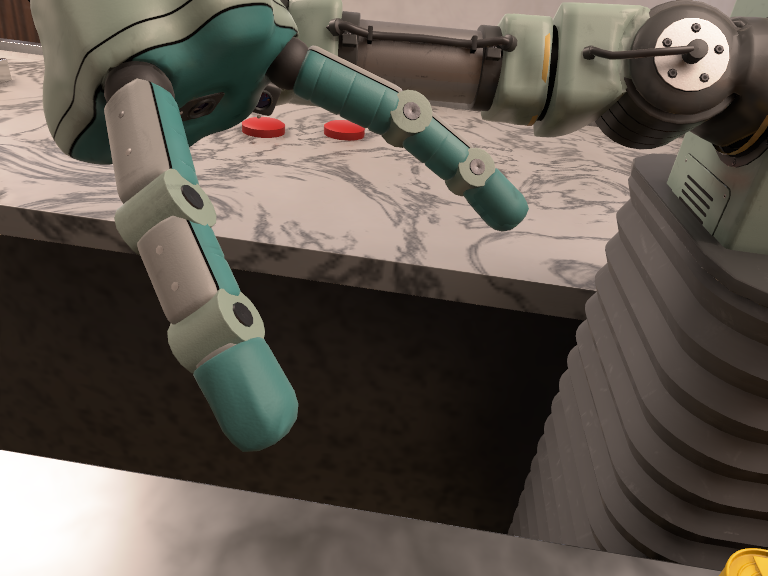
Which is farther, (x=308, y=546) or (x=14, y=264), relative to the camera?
(x=14, y=264)

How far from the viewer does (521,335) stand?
3.425 ft

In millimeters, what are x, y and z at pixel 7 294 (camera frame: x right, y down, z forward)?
(-774, 13, 1143)

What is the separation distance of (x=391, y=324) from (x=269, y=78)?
0.869 metres

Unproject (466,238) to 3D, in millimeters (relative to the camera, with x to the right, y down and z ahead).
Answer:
(151, -91, 1019)

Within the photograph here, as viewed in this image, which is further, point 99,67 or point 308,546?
point 308,546

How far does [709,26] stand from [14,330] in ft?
4.348

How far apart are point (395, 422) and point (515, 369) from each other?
288 mm

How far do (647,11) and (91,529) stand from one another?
60.0cm

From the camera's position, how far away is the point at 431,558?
1.447ft

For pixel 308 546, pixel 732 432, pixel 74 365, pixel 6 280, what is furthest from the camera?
pixel 74 365

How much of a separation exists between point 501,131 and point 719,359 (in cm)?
132.4

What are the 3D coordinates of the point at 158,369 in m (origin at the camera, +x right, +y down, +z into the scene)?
(-0.486, 0.176, 1.200)

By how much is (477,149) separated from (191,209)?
126mm

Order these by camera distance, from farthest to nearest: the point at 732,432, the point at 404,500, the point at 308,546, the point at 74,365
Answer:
the point at 404,500
the point at 74,365
the point at 732,432
the point at 308,546

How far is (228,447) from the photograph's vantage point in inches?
51.18

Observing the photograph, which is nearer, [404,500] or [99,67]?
[99,67]

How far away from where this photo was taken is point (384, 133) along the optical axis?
0.224m

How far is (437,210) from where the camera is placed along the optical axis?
1.116 meters

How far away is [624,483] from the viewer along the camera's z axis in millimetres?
592

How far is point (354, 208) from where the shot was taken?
42.71 inches

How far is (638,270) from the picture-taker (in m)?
0.646

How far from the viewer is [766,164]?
1.480 ft
